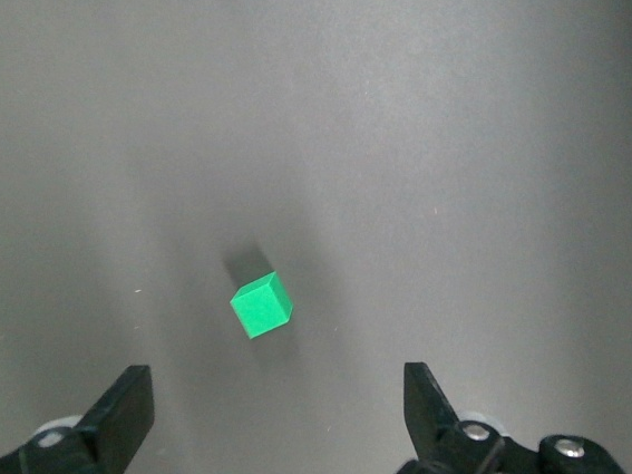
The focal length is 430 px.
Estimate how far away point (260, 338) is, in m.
0.38
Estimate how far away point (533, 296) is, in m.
0.35
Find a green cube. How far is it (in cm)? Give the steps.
Location: (262, 305)
Endpoints: (239, 317), (287, 293)
Size in pixels = √((287 − 239)² + (317 − 293)²) = 54 px
Real size ≈ 4.3 cm
Distance from the camera = focal length × real size ÷ size in pixels = 430 × 4.3 ÷ 54 = 34.2 cm
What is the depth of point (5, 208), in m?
0.38
